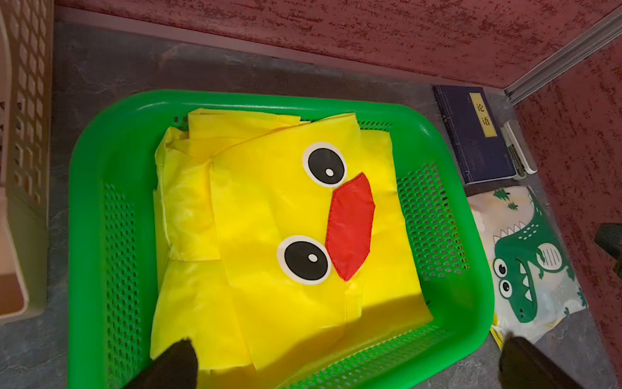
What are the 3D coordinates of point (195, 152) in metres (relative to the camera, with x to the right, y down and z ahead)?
(-0.101, -0.037, 0.296)

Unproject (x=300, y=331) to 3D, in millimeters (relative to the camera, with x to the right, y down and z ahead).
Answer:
(-8, 122, 316)

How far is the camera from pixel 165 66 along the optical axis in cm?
39.5

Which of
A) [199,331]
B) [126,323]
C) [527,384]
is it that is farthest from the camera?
[199,331]

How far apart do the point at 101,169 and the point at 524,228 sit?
556 mm

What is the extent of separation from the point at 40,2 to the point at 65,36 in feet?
0.153

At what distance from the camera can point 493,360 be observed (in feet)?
1.428

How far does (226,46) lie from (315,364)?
390mm

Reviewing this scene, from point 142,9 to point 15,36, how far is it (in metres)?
0.183

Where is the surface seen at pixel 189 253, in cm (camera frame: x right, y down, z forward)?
(-10.4, 4.7, 29.6)

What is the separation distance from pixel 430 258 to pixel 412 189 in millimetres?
90

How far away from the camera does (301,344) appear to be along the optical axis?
312 mm

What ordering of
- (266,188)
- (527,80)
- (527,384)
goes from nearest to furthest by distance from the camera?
(527,384) → (266,188) → (527,80)

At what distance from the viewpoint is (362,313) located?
350mm

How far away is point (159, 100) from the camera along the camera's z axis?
0.905ft

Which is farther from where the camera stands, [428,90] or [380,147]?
[428,90]

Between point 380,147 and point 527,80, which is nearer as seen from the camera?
point 380,147

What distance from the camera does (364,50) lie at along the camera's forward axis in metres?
0.527

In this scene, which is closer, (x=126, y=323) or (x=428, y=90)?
(x=126, y=323)

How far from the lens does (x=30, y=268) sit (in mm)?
255

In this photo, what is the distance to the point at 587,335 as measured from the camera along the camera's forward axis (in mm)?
523

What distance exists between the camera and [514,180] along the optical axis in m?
0.581

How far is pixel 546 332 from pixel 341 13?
1.826 feet
